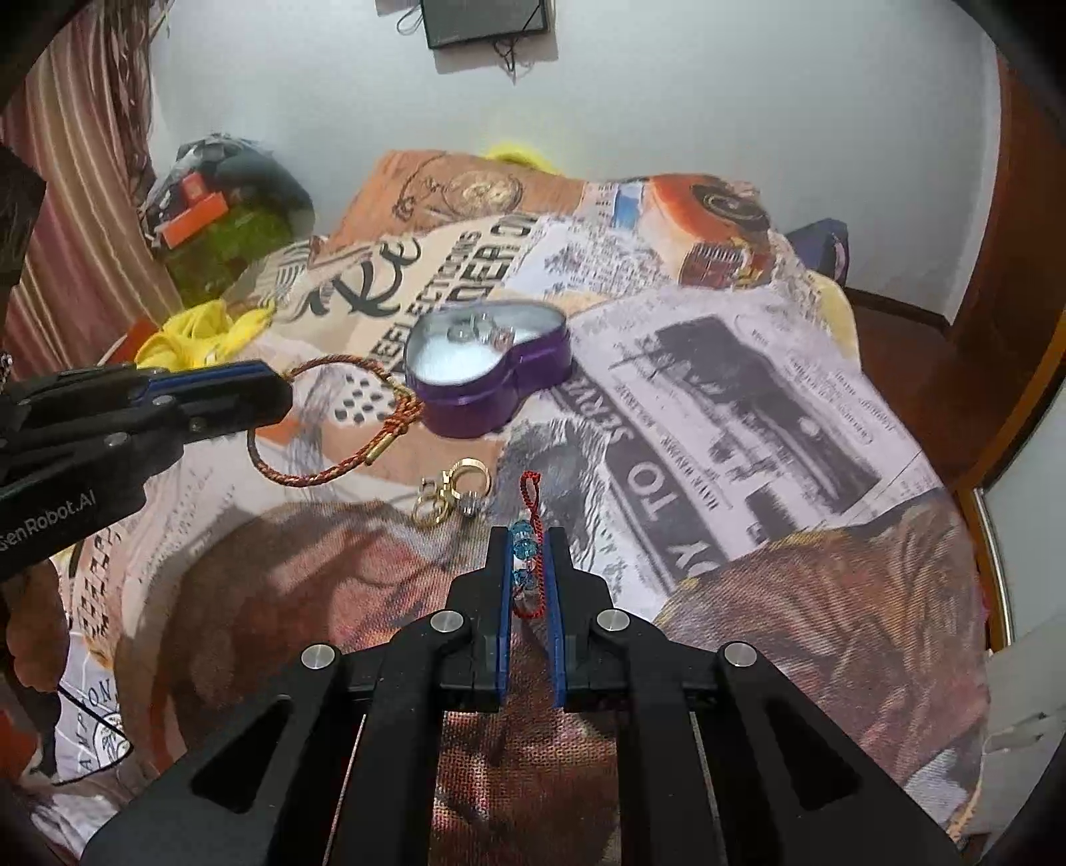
What's the z-distance of the yellow cloth seen at (201, 335) from the camera? Report lengths in millimetres.

538

The yellow cloth seen at (201, 335) to the purple heart-shaped tin seen at (472, 359), how far? Report lengths in millimetres.

622

check: width of the purple heart-shaped tin < 200 mm? (yes/no)

yes

How far does the camera sit from the purple heart-shaped tin? Report lengths in millimetres.

227

